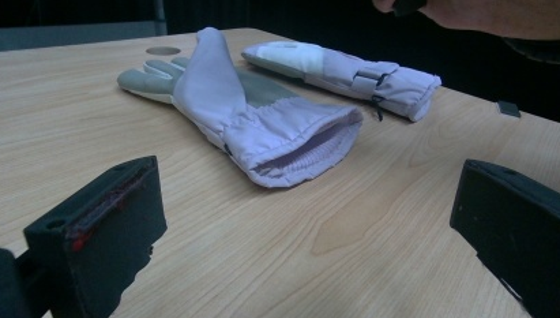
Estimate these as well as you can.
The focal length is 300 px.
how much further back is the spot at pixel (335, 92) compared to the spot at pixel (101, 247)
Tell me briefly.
Roughly 288 millimetres.
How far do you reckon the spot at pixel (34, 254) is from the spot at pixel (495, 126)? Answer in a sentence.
It comes to 396 millimetres.
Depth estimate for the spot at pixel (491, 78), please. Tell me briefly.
Roughly 432 millimetres.
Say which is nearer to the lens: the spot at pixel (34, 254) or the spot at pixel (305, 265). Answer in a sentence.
The spot at pixel (34, 254) is nearer the lens.
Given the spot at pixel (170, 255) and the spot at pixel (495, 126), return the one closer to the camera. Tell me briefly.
Should be the spot at pixel (170, 255).
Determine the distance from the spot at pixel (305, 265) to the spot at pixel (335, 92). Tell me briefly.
245 millimetres or so.
